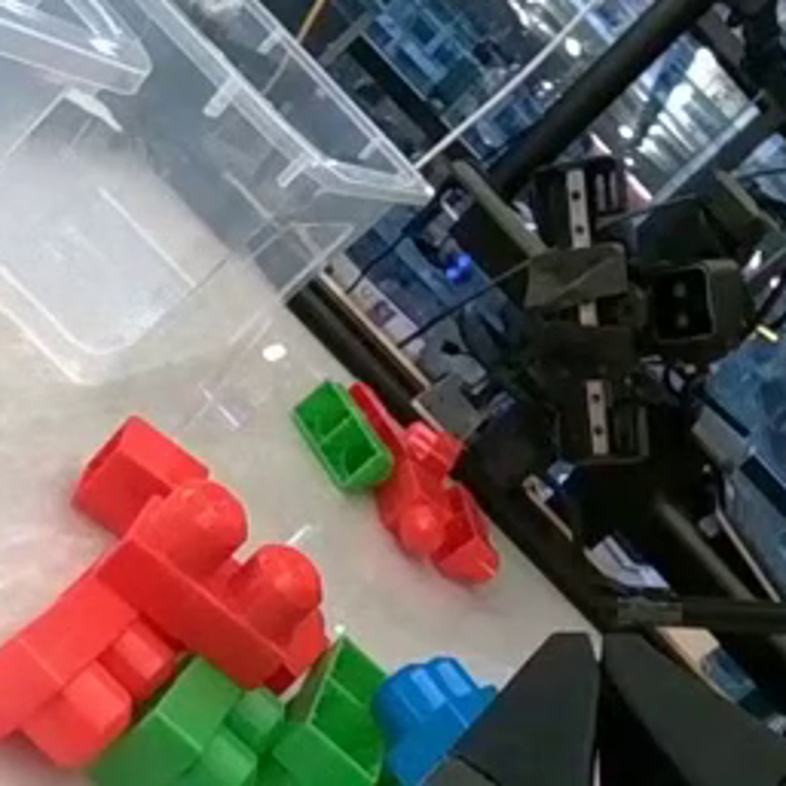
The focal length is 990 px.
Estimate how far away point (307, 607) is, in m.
0.329
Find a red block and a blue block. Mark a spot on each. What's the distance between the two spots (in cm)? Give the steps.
Red block: at (142, 466), depth ≈ 36.4 cm
Blue block: at (432, 701), depth ≈ 35.2 cm
Offset in the image plane ≈ 13.6 cm
Depth offset = 36.4 - 35.2 = 1.2 cm
Total distance = √(offset in the image plane² + depth offset²) = √(13.6² + 1.2²) = 13.7 cm
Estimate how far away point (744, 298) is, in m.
0.608
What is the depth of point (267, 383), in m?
0.579
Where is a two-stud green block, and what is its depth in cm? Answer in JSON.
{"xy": [181, 763], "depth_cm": 28.4}
